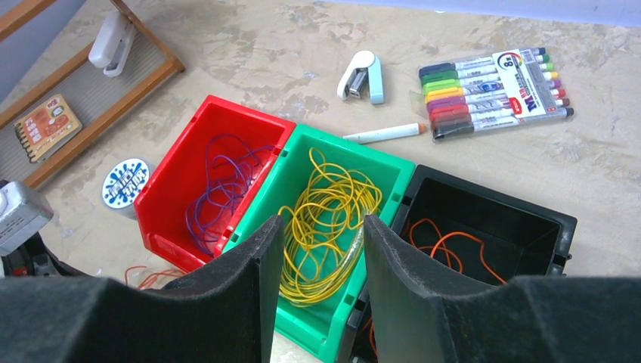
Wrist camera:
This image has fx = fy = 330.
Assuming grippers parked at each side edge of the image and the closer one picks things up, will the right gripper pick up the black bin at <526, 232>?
yes
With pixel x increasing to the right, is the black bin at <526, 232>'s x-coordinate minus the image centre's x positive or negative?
positive
